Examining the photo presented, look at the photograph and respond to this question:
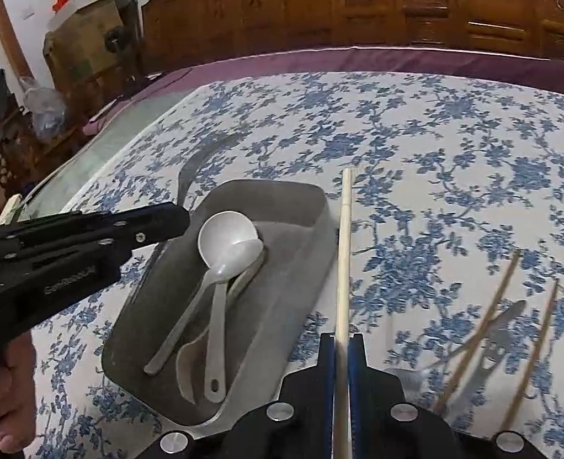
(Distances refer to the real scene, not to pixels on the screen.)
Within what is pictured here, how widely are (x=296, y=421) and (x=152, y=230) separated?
13.5cm

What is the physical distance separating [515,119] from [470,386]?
0.38m

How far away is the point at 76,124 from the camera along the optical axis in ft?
5.14

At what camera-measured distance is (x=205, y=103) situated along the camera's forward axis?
0.68 meters

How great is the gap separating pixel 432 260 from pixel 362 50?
1.03 m

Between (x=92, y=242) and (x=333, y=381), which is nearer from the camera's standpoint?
(x=333, y=381)

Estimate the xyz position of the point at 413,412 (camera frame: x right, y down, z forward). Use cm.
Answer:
(3.1, 4.5, 7.1)

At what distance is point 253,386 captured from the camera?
7.58 inches

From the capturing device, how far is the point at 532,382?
16.1cm

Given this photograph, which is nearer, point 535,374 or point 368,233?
point 535,374

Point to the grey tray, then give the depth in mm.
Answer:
[287,199], 304 mm

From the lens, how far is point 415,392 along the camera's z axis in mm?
188

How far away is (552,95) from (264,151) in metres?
0.48

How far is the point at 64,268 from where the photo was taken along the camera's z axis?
113 millimetres

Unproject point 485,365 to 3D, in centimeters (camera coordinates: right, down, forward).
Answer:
(13.3, 9.0, 18.3)

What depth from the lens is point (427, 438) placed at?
6.0 cm

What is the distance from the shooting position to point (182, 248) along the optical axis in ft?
0.97

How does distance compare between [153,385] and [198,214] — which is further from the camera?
[198,214]
